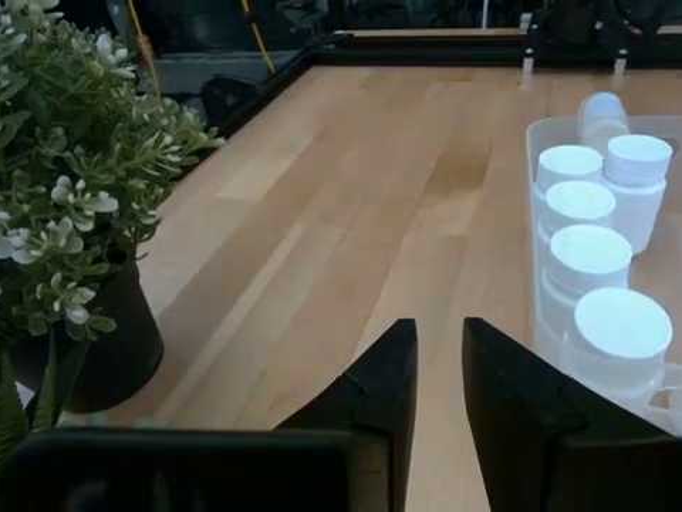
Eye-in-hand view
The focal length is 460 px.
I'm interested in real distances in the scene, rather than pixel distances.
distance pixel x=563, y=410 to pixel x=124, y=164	18.1 cm.
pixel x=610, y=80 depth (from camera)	51.9 cm.
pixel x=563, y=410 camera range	6.0 cm.
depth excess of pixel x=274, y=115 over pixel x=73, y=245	40.3 cm.
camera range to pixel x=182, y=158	20.2 cm.
